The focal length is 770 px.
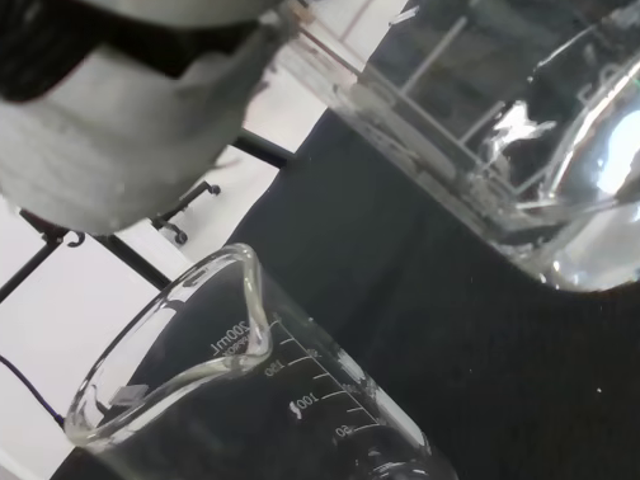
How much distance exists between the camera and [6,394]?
1.517m

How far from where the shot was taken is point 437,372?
0.290m

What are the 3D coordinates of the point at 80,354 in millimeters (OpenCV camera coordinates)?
(-479, 231, 1577)

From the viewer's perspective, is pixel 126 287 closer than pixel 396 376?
No

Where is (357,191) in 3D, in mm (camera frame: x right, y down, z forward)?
(24, -32, 498)

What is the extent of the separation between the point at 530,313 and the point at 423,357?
4.8 centimetres

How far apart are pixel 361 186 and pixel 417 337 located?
19.8 cm

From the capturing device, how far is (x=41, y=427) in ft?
5.044

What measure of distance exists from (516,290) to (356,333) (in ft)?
0.287

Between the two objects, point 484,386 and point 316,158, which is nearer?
point 484,386

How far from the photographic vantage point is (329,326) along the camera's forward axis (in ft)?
1.246

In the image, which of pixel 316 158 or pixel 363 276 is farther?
pixel 316 158

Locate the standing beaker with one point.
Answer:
[194, 395]

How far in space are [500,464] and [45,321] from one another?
144.6 centimetres

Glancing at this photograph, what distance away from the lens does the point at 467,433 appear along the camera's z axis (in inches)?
10.01

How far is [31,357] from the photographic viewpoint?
1544 mm

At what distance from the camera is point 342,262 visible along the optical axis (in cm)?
42.9

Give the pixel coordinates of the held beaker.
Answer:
[580, 108]

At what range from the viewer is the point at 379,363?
32.2 centimetres
